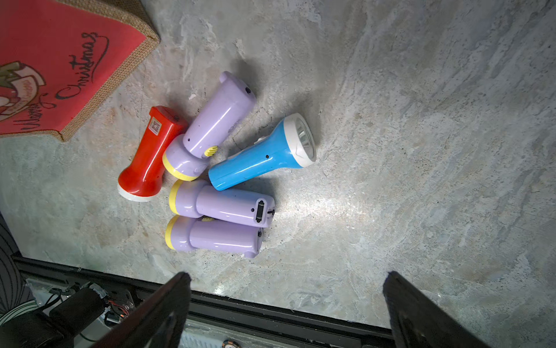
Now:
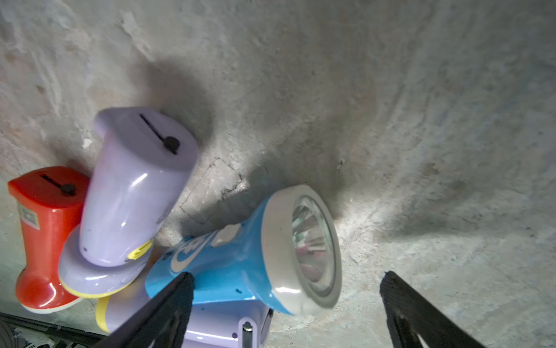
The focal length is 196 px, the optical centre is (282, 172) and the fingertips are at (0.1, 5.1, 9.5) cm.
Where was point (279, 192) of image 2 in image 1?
[291, 115]
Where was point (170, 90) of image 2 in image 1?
[248, 72]
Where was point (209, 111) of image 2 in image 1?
[263, 83]
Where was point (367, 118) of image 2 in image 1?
[332, 90]
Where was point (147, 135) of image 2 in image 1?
[240, 83]
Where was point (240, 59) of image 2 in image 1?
[282, 61]
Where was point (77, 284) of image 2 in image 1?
[176, 161]
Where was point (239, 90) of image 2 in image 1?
[279, 74]
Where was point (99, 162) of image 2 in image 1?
[217, 92]
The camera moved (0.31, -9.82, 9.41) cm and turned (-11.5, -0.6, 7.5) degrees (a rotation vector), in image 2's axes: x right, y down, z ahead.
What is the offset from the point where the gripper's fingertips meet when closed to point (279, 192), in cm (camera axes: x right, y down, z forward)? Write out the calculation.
Same point in image 1: (291, 115)
Lens distortion: small, but non-square pixels can throw off triangulation
Depth by eye ≈ 8.4 cm
Right of the camera = (x - centre x) × depth / focal length = (279 - 282) × 8.4 / 196 = -0.1 cm
Down from the camera = (y - centre y) × depth / focal length = (192 - 172) × 8.4 / 196 = 0.9 cm
Offset = (right, down, depth) - fingertips = (-0.1, 0.9, 8.4) - (0.1, 5.1, 9.5) = (-0.2, -4.2, -1.1) cm
Between the fingers? no
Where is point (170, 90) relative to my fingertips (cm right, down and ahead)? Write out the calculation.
Same point in image 1: (248, 72)
Lens distortion: small, but non-square pixels can throw off triangulation
Depth by eye ≈ 9.4 cm
Right of the camera ≈ -5.4 cm
Down from the camera ≈ -3.7 cm
Offset = (right, down, depth) - fingertips = (-5.4, -3.7, 9.4) - (0.1, 5.1, 9.5) = (-5.5, -8.8, -0.1) cm
Between the fingers? no
